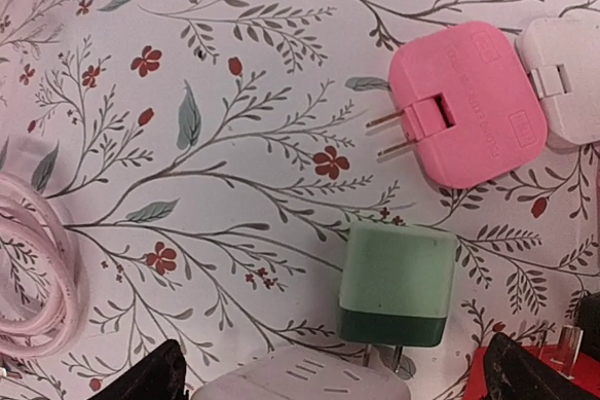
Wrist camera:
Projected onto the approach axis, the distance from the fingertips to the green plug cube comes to 3.1 centimeters.
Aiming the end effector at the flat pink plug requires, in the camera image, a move up.
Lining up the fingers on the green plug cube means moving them 2.2 centimeters right and 0.4 centimeters up.
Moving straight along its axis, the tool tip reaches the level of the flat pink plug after 6.9 centimeters.
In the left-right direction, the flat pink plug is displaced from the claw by 5.4 centimeters right.
